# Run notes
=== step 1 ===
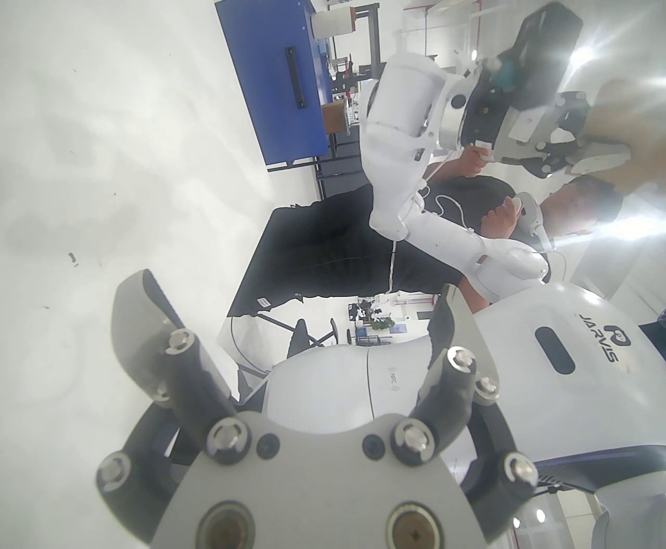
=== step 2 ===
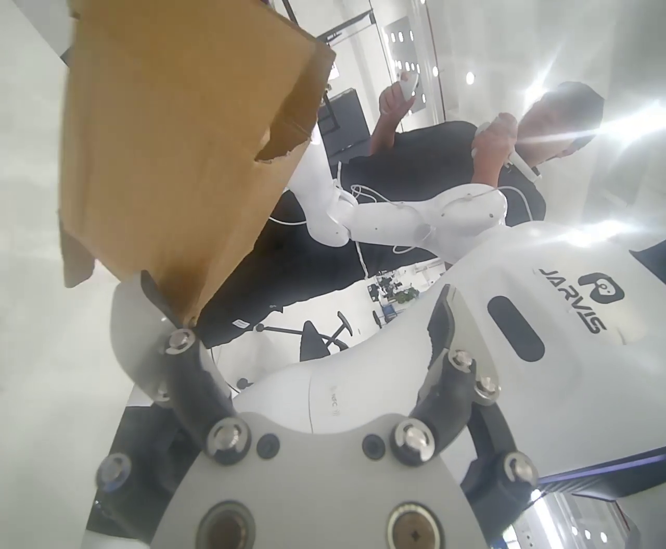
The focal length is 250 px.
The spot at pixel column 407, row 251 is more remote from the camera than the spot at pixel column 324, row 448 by 68.7 cm.
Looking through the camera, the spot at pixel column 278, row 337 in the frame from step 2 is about 211.2 cm away.
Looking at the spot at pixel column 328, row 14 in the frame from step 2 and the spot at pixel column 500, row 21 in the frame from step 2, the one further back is the spot at pixel column 328, row 14 in the frame from step 2.
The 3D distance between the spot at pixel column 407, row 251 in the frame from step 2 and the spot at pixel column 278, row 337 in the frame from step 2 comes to 162.8 cm.
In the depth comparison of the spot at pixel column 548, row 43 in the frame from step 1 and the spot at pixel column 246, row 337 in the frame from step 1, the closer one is the spot at pixel column 548, row 43 in the frame from step 1.
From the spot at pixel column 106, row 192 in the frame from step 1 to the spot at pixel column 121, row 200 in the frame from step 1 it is 1.6 cm.
